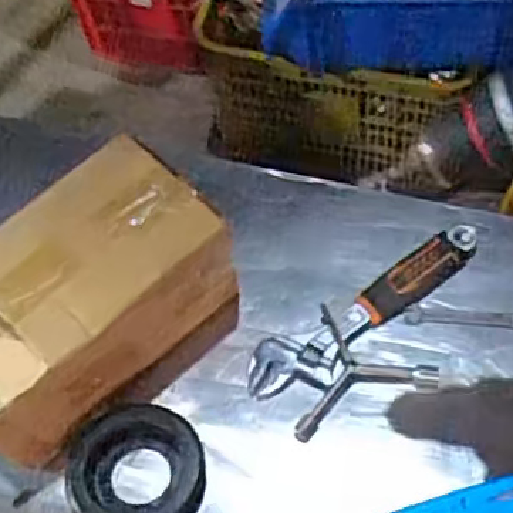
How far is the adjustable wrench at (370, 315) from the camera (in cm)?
75.3
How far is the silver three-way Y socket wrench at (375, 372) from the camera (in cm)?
72.3
